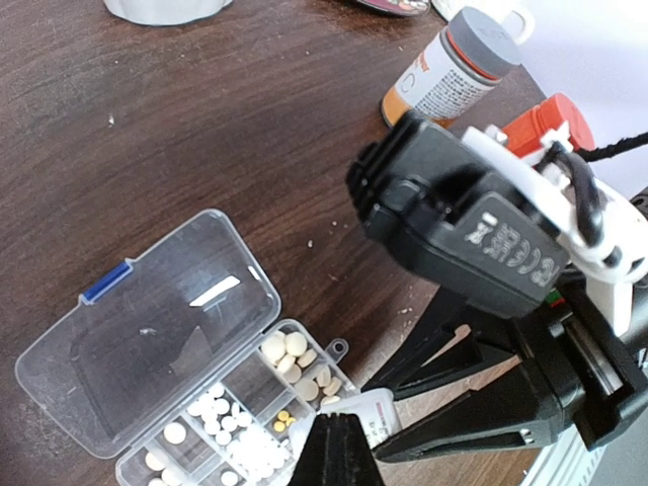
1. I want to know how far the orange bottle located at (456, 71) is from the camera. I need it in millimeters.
182 mm.
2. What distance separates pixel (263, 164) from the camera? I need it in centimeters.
20.6 cm.
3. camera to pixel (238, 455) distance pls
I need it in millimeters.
156 mm.
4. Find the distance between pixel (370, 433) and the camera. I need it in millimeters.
125 mm.
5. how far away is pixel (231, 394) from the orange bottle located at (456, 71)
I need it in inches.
9.0 in.
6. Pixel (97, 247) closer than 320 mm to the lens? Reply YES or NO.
YES.
